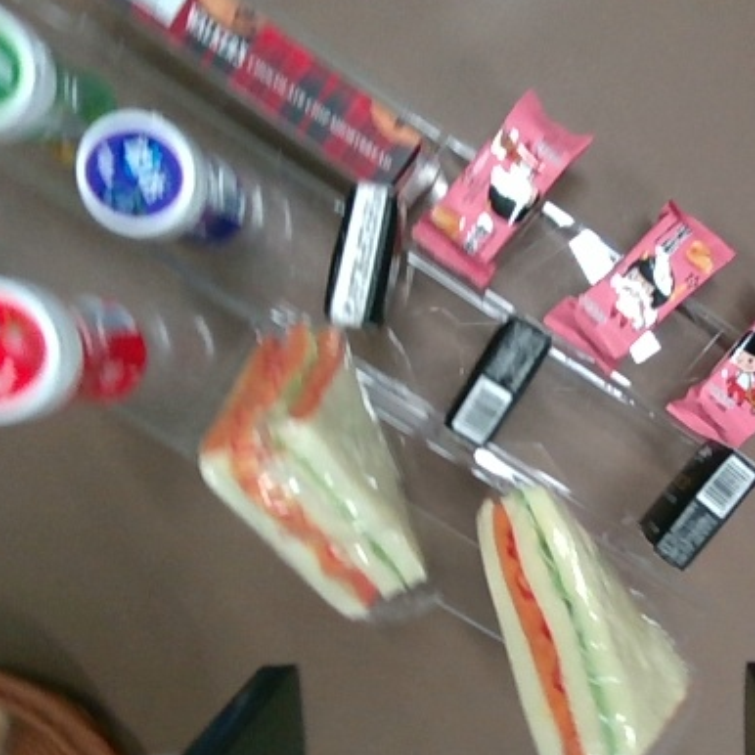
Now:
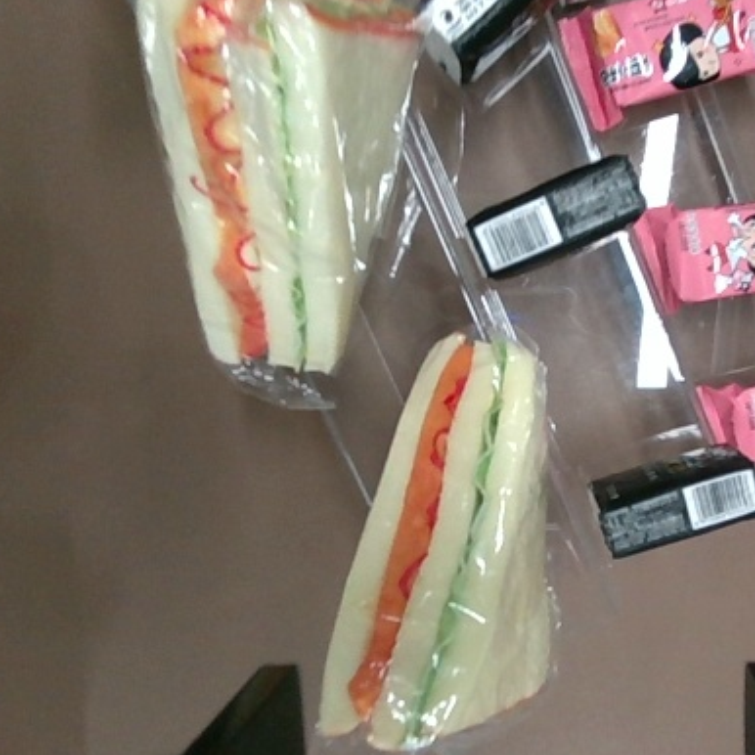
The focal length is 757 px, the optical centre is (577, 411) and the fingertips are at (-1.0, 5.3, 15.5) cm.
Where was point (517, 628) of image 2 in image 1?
[643, 665]
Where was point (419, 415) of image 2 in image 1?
[497, 570]
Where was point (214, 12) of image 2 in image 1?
[242, 448]
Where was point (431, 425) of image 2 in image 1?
[508, 573]
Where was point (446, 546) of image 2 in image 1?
[567, 646]
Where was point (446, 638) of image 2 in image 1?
[602, 703]
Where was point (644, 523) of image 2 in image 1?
[686, 535]
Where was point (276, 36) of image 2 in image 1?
[290, 449]
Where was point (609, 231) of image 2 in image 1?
[538, 365]
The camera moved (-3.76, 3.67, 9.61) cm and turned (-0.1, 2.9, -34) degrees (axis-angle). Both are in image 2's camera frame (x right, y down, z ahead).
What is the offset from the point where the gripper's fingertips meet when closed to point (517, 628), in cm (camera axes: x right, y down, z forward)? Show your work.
In image 1: (643, 665)
Lens distortion: small
Without the rotation = (643, 665) rotated by (0.1, -2.9, 34) degrees = (454, 647)
Disparity in x = 454 - 517 = -63 px
Pixels from centre = 454 - 577 = -123 px
Depth = (focal length * move right - pixels from centre * move ahead) / disparity = (757 * (-3.76) - (-123) * 9.61) / (-63) = (-2846.32 - (-1182.03)) / (-63) = -1664.29 / (-63) = 26.4 cm
Right of the camera = (x - centre x) * depth / focal length = (517 - 577) * 26.4 / 757 = -2.1 cm
Down from the camera = (y - centre y) * depth / focal length = (628 - 411) * 26.4 / 757 = 7.6 cm
Offset = (right, down, depth) - fingertips = (-2.1, 7.6, 26.4) - (-1.0, 5.3, 15.5) = (-1.1, 2.3, 10.9) cm
Between the fingers? no
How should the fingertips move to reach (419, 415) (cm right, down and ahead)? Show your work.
In image 1: (497, 570)
Lens distortion: small
Without the rotation = (497, 570) rotated by (0.1, -2.9, 34) degrees = (384, 487)
Disparity in y = 487 - 415 = 72 px
Pixels from centre = 487 - 411 = 76 px
Depth = (focal length * move down - pixels from centre * move ahead) / disparity = (757 * 3.67 - 76 * 9.61) / 72 = (2778.19 - 730.36) / 72 = 2047.83 / 72 = 28.4 cm
Right of the camera = (x - centre x) * depth / focal length = (419 - 577) * 28.4 / 757 = -5.9 cm
Down from the camera = (y - centre y) * depth / focal length = (415 - 411) * 28.4 / 757 = 0.2 cm
Offset = (right, down, depth) - fingertips = (-5.9, 0.2, 28.4) - (-1.0, 5.3, 15.5) = (-4.9, -5.1, 12.9) cm
Between the fingers? no
